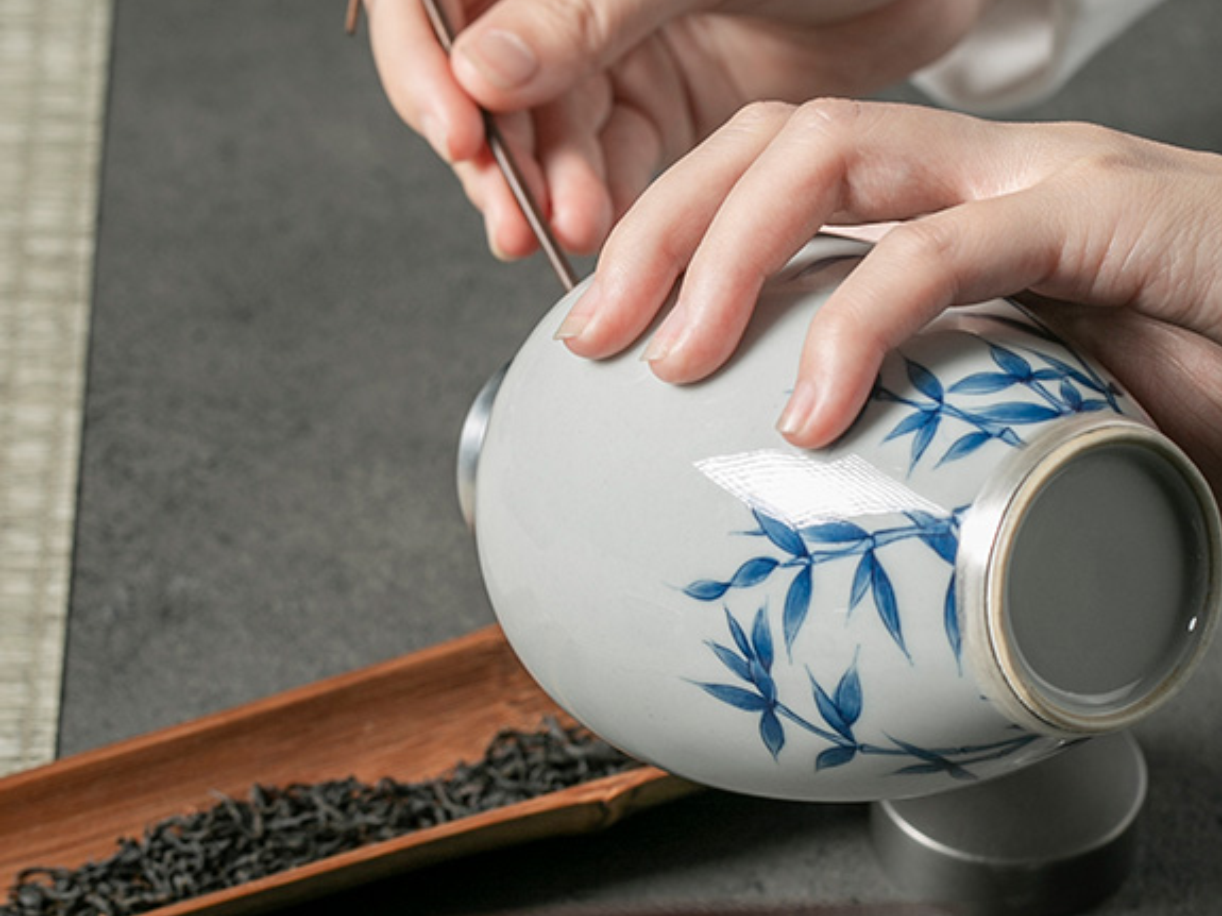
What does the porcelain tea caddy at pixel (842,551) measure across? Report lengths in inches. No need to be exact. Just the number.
4
